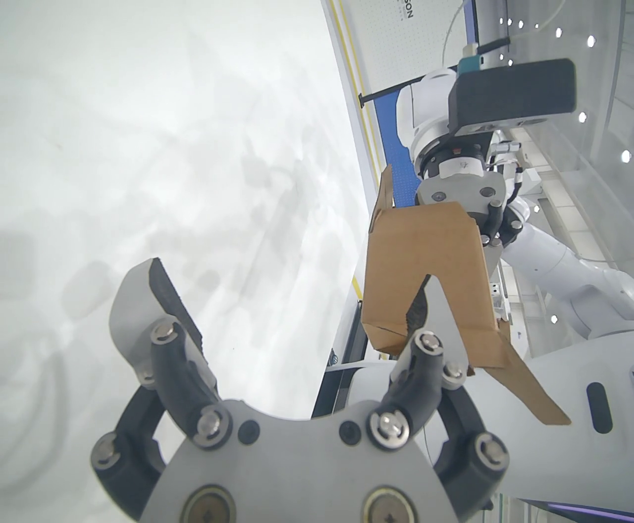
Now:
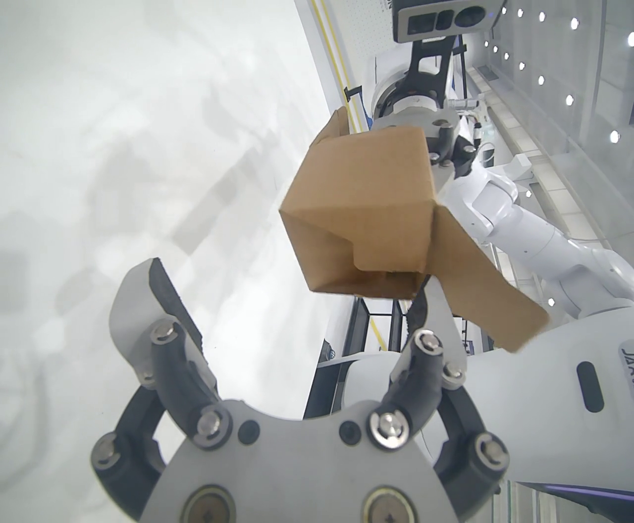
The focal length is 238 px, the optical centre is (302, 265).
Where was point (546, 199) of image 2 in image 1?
[554, 215]
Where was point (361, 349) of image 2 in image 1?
[361, 358]
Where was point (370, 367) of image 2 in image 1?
[373, 376]
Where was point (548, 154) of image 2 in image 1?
[558, 170]
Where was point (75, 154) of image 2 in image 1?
[101, 148]
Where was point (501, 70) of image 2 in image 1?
hidden
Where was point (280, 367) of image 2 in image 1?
[286, 372]
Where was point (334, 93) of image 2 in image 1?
[348, 98]
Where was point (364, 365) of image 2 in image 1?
[367, 373]
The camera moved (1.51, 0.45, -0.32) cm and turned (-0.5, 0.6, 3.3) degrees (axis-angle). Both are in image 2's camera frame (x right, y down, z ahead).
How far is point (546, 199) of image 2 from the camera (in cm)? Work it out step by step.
Match in image 1: (554, 215)
Lens distortion: too large to triangulate
Depth ≈ 423.7 cm
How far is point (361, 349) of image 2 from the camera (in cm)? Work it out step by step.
Match in image 1: (361, 358)
Lens distortion: small
With the camera's turn undone = (361, 358) rotated by (0.5, -0.6, -3.3) degrees = (363, 352)
Disparity in y = 352 - 349 = 3 px, too small to triangulate
Depth ≈ 227.2 cm
